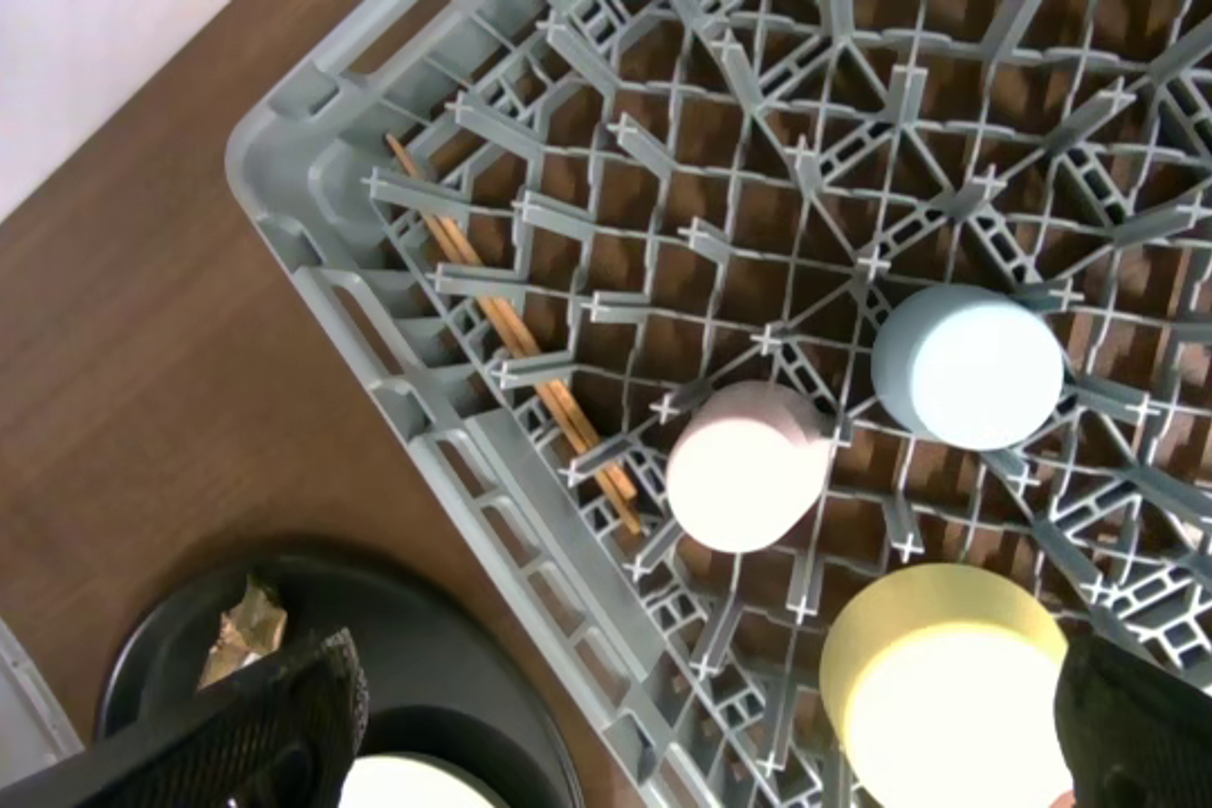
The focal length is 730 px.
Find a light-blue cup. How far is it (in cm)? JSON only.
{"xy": [966, 366], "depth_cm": 27.6}
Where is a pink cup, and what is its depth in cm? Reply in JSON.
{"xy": [746, 467], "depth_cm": 29.8}
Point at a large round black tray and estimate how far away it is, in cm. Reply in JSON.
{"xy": [149, 652], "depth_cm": 49.4}
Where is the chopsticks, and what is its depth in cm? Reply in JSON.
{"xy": [521, 337], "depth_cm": 40.6}
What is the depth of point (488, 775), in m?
0.46
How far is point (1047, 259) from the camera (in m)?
0.36
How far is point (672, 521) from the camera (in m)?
0.39
